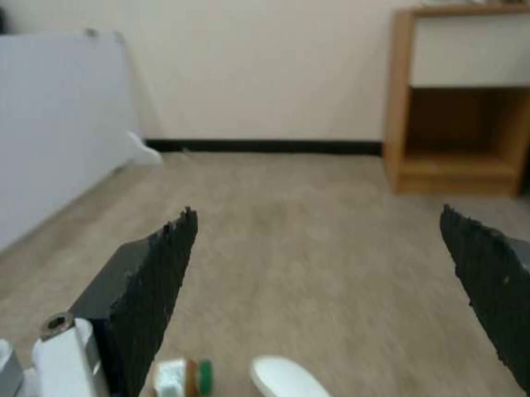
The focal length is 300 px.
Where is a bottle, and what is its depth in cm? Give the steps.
Location: (182, 382)
Opposite edges: (153, 386), (212, 377)
Apparent span = √((212 − 153)² + (386 − 377)²) = 60 px
Real span ≈ 9.4 cm
Depth = focal length × real span / apparent span = 300 × 9.4 / 60 = 47.0 cm
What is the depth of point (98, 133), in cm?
113.5
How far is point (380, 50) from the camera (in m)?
1.161
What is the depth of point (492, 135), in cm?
110.2
